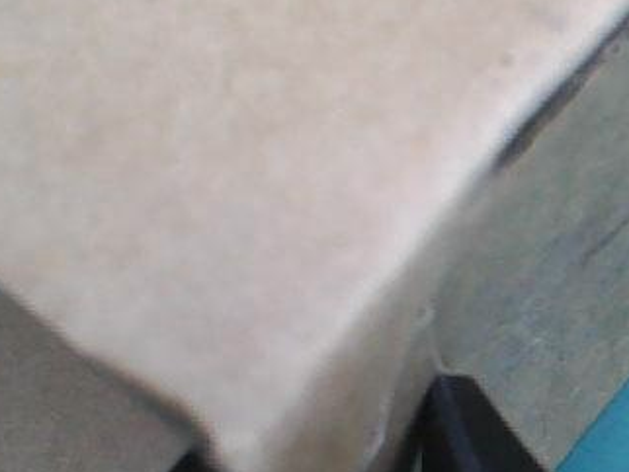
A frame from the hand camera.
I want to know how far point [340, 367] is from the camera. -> 0.088m.
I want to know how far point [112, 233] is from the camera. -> 0.094m.
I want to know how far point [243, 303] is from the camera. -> 0.088m.
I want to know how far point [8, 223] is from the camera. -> 0.096m.
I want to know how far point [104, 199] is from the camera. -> 0.096m.
